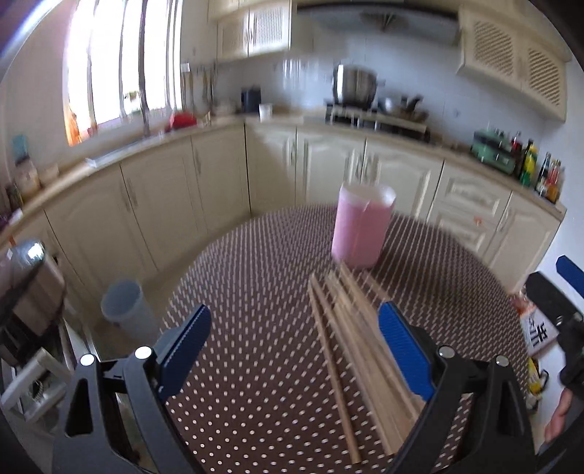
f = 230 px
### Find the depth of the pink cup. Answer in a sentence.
The depth is 308 millimetres.

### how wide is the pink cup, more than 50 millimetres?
yep

